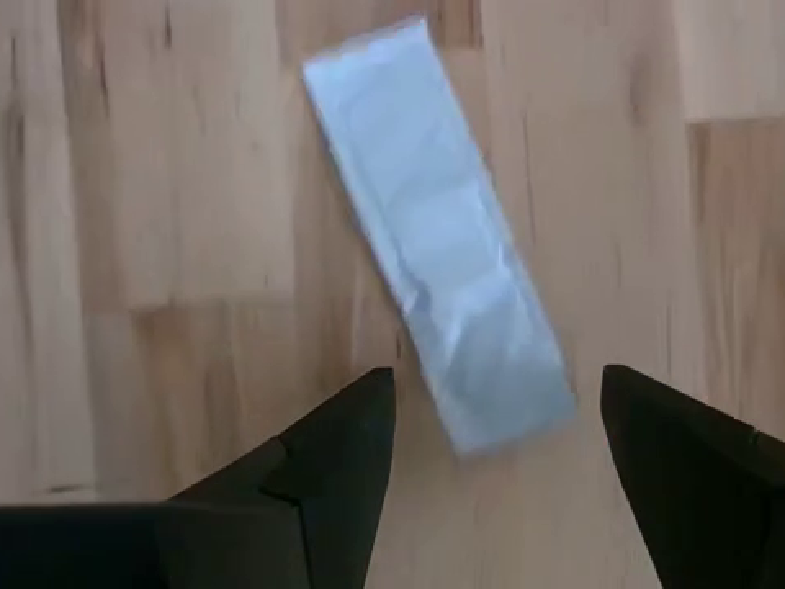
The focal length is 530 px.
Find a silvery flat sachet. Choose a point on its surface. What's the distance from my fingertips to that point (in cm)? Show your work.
Where the fingertips would meet: at (507, 384), depth ≈ 10.9 cm
Silvery flat sachet: at (439, 319), depth ≈ 11.2 cm
Ahead = object depth - fingertip depth = 11.2 - 10.9 = 0.3 cm
Right of the fingertips ≈ -1.4 cm
Down from the fingertips ≈ -1.3 cm
Straight-line distance = sqrt(ahead^2 + right^2 + down^2) = sqrt(0.3^2 + (-1.4)^2 + (-1.3)^2) = 1.9 cm
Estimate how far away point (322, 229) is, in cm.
11.2
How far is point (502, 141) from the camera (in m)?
0.12
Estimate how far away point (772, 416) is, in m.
0.12
